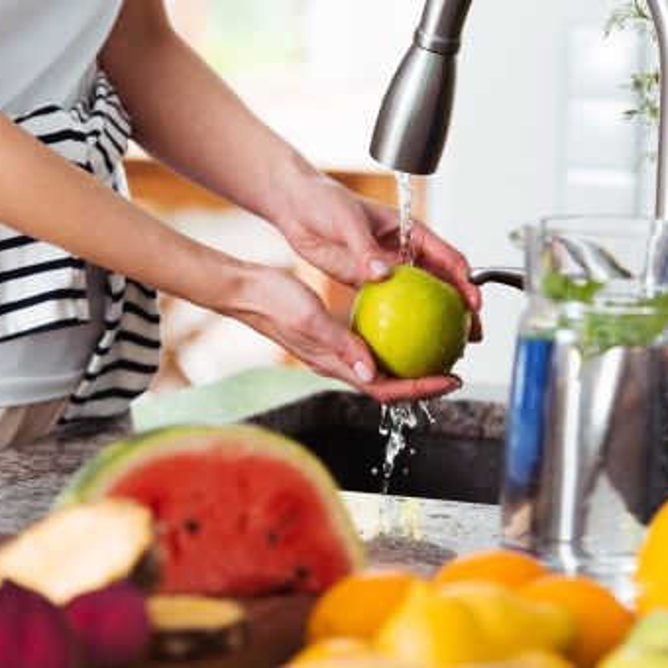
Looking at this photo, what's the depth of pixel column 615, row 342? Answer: 1.90 meters
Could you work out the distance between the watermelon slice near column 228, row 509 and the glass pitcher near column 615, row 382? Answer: 0.35 meters
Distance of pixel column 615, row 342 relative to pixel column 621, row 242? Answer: 0.07 meters
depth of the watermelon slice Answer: 1.67 meters
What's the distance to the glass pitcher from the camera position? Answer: 1.90 meters
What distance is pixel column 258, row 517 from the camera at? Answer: 1.68 meters
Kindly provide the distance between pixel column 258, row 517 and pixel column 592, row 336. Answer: 0.33 meters
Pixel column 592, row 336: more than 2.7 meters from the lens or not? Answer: No
